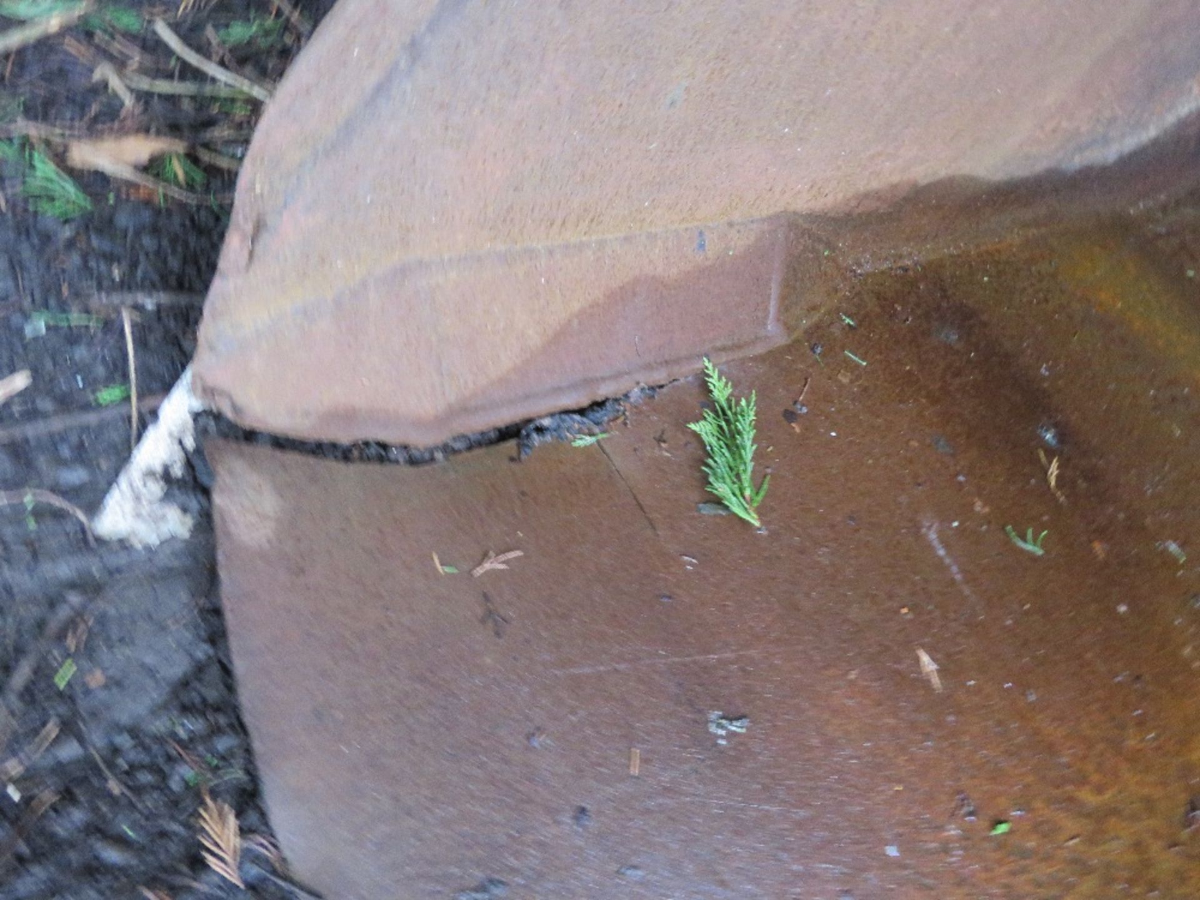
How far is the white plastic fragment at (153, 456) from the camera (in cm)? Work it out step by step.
Edges: (191, 369), (94, 534)
Real size ≈ 6.0 cm
Size in pixels = sqrt((191 - 94)^2 + (534 - 369)^2) = 191 px
Focal length ≈ 960 px
Distance = focal length * real size / size in pixels = 960 * 6.0 / 191 = 30.2 cm
